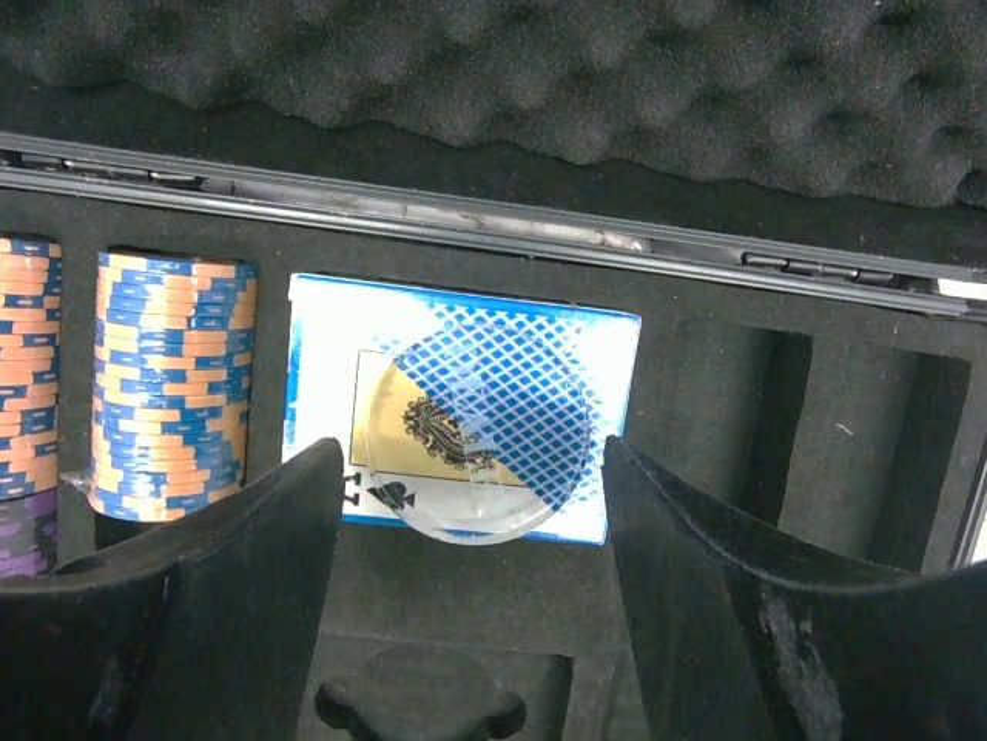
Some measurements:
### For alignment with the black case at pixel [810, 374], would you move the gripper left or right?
That's right.

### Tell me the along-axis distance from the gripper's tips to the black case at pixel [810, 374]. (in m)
Approx. 0.030 metres.

